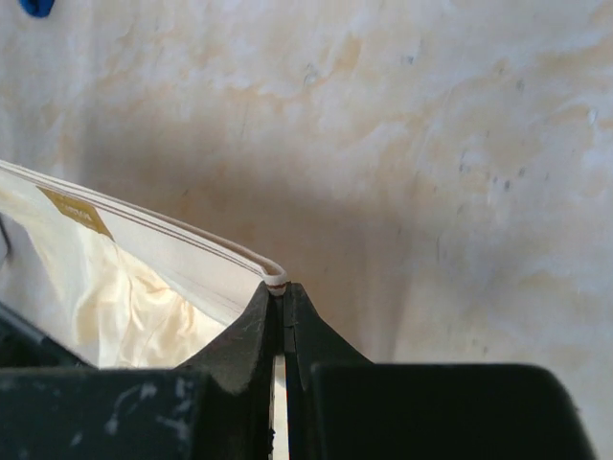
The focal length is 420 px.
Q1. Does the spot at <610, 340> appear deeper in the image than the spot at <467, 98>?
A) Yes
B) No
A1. B)

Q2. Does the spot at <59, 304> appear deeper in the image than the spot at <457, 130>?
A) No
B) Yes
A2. B)

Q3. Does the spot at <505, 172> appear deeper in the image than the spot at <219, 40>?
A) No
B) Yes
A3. A)

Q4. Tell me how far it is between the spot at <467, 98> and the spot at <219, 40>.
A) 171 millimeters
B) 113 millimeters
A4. A)

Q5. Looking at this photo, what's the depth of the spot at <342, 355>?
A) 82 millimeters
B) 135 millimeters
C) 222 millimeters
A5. A)

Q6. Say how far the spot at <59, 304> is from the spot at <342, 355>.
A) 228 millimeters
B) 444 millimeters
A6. B)

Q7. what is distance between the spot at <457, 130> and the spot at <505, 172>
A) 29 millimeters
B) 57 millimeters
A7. A)

